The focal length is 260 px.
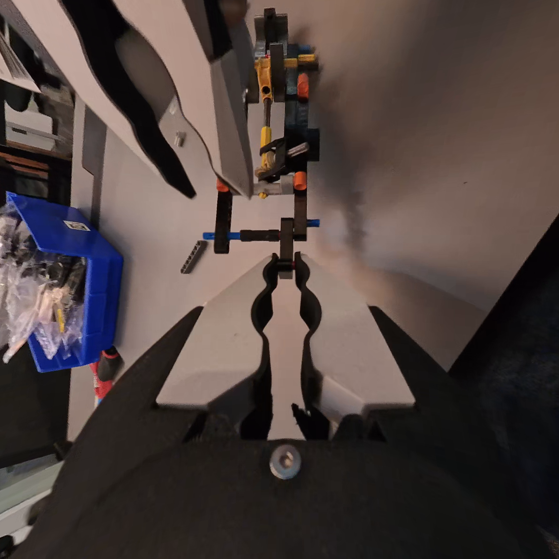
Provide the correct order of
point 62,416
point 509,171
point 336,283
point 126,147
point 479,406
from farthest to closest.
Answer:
point 62,416
point 126,147
point 479,406
point 509,171
point 336,283

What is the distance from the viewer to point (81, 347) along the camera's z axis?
0.446m

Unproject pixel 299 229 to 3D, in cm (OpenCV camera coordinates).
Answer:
(1.3, -3.0, 15.5)

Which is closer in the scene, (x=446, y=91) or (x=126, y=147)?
(x=446, y=91)

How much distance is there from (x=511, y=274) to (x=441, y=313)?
1.53 inches

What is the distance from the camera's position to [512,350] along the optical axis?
0.450 ft

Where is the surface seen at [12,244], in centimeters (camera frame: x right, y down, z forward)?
(-39.3, -5.2, 39.5)

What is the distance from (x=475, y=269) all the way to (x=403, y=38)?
0.471 feet

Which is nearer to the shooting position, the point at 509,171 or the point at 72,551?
the point at 72,551

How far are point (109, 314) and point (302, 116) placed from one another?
0.457 metres

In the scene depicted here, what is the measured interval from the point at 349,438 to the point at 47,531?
56 millimetres

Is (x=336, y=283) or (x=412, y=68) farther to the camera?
(x=412, y=68)

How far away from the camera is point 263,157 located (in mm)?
164

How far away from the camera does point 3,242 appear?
0.384 meters

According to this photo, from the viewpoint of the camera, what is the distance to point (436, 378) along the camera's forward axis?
0.067 meters

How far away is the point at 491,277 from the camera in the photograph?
132 mm

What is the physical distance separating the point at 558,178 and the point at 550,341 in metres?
0.080

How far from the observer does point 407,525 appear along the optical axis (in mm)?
40

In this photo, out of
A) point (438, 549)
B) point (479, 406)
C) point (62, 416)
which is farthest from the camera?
point (62, 416)

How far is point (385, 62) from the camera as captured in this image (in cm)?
16.0

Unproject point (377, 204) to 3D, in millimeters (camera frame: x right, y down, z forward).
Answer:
(66, -49, 168)

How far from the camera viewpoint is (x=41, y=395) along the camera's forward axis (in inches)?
40.45

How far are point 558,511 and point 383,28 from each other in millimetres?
288
